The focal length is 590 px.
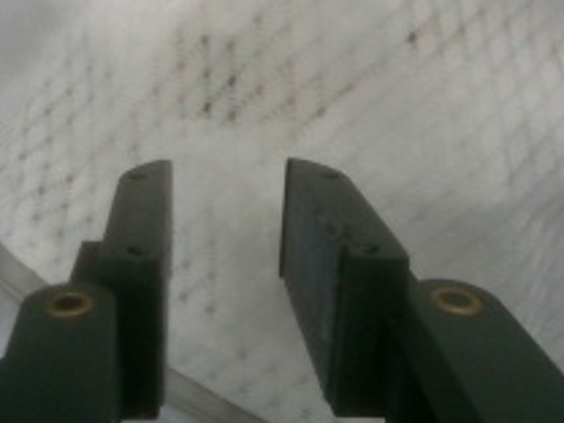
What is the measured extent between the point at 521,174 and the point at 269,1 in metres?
0.068

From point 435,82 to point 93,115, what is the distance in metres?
0.078

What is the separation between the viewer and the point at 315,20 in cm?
13.6

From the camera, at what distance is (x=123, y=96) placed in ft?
0.430

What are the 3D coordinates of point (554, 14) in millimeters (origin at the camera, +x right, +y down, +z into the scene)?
(62, -46, 146)

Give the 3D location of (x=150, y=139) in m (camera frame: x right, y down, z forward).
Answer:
(-0.030, -0.016, 0.129)

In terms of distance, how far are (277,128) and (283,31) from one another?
0.026 m

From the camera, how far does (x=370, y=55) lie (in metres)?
0.138

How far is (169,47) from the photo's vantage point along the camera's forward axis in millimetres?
136

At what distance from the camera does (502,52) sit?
0.466 ft

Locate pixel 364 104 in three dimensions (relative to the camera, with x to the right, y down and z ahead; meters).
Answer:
(0.017, -0.023, 0.130)

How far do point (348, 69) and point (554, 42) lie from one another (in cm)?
4.8

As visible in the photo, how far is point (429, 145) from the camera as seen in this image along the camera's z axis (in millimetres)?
130

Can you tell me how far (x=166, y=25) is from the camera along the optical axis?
13.6 centimetres

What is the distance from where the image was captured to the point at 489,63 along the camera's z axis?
0.141 metres

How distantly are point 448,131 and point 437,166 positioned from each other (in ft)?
0.048

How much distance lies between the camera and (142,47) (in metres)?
0.137

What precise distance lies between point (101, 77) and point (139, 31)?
16 mm
